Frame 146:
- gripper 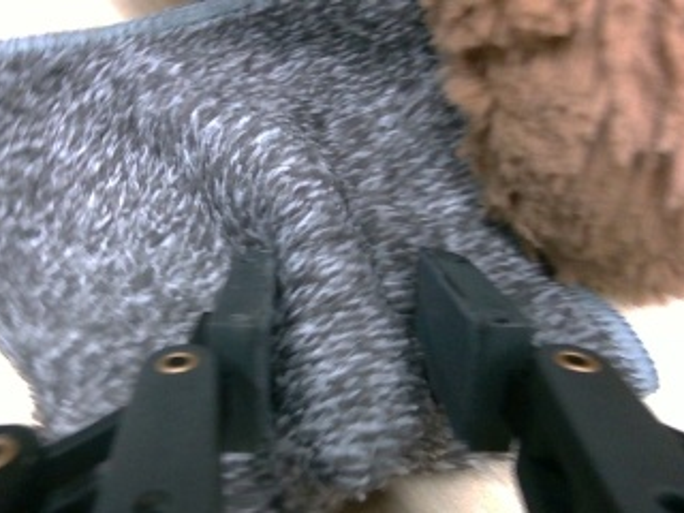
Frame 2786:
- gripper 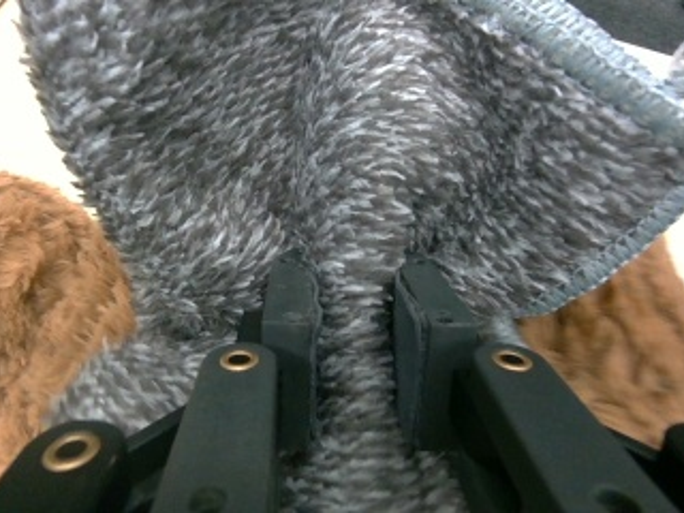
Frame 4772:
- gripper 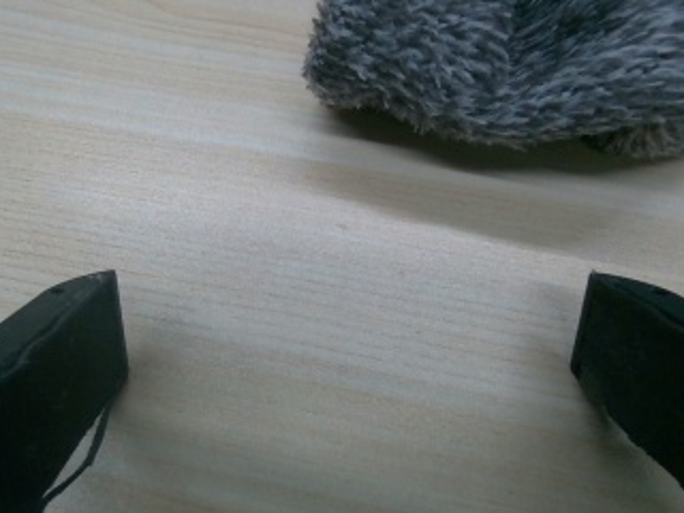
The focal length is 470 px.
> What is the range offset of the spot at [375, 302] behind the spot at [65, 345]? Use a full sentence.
The spot at [375, 302] is farther from the camera than the spot at [65, 345] by 1.7 in.
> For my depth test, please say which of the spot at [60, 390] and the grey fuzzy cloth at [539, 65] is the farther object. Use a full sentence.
Out of the spot at [60, 390] and the grey fuzzy cloth at [539, 65], the one further from the camera is the grey fuzzy cloth at [539, 65].
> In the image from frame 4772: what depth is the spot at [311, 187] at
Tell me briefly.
The depth of the spot at [311, 187] is 4.8 in.
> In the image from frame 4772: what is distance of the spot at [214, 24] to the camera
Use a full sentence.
The image puts the spot at [214, 24] at a depth of 5.8 in.
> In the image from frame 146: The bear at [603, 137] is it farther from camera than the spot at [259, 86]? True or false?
false
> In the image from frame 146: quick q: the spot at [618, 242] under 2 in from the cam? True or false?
false
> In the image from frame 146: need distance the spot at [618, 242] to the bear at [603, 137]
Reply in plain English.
Straight-line distance, the spot at [618, 242] to the bear at [603, 137]: 0.8 in.
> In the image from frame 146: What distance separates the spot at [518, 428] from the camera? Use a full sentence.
The distance between the camera and the spot at [518, 428] comes out to 2.7 in.
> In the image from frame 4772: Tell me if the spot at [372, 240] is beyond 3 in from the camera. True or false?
true
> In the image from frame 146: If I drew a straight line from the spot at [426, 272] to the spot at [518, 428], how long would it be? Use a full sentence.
The spot at [426, 272] and the spot at [518, 428] are 1.2 in apart.
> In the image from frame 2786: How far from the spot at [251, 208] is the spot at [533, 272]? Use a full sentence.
distance from the spot at [533, 272] to the spot at [251, 208] is roughly 2.5 in
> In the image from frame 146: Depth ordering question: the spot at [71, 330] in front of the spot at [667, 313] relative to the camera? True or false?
true
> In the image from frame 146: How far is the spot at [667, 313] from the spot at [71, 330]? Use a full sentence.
The distance of the spot at [667, 313] from the spot at [71, 330] is about 5.3 in.
